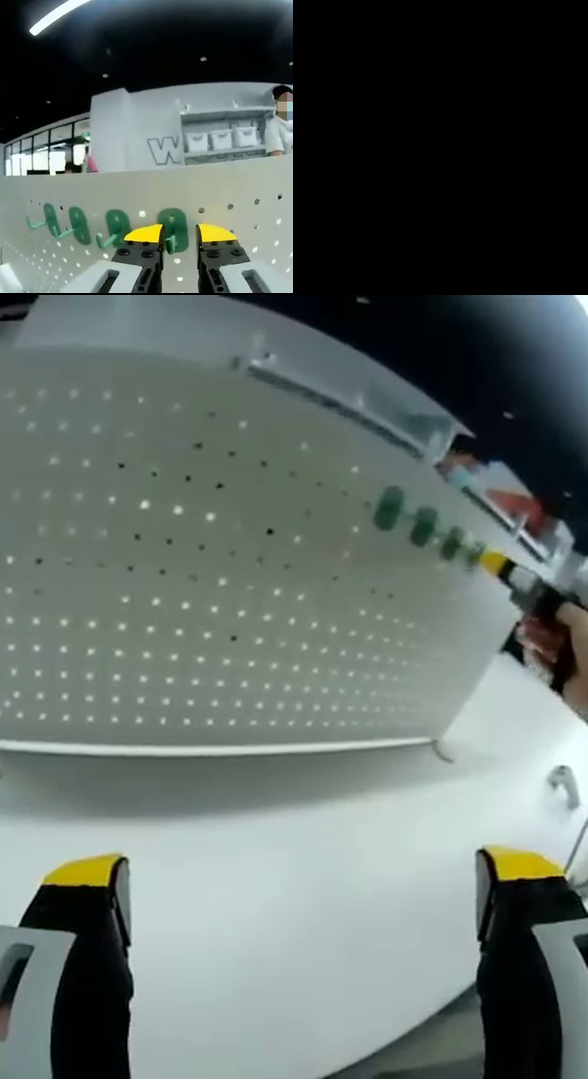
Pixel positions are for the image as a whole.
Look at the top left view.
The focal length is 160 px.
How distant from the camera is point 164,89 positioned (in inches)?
108.64

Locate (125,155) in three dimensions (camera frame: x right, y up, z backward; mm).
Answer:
(-353, -147, -2642)

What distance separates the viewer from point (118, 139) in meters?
2.67

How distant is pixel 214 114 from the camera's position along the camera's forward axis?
205.9 centimetres

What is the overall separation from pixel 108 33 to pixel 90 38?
263 millimetres

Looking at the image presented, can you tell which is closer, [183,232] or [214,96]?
[183,232]

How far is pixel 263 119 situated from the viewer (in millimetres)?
2172

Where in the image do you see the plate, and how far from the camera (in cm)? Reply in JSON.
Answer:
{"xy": [266, 205], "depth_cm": 10.3}

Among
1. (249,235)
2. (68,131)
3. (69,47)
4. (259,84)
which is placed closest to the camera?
(249,235)

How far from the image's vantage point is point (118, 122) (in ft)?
8.91

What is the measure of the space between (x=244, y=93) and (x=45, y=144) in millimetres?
5265

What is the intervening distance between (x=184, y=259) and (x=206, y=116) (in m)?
2.23

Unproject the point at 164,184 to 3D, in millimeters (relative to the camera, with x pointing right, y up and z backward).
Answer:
(15, -32, -129)

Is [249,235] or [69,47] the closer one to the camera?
[249,235]

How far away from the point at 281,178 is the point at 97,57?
255.3 cm

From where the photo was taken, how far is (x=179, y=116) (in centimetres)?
201.7

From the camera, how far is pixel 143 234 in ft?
0.30

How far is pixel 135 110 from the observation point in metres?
2.86
